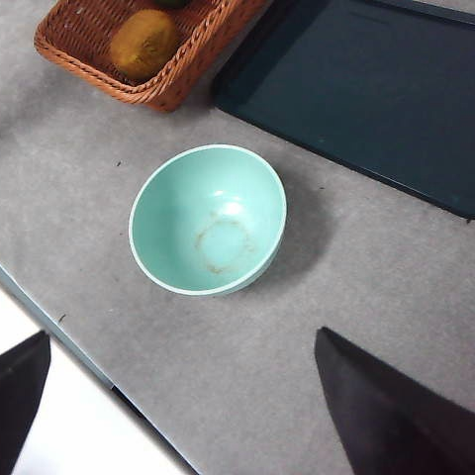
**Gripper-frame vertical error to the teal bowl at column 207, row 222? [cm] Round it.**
Down by 5 centimetres

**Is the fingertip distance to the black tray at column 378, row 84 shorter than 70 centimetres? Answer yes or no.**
Yes

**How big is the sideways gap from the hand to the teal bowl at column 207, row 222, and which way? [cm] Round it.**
Right by 2 centimetres

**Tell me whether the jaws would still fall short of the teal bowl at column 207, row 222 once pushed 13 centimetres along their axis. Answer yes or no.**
Yes

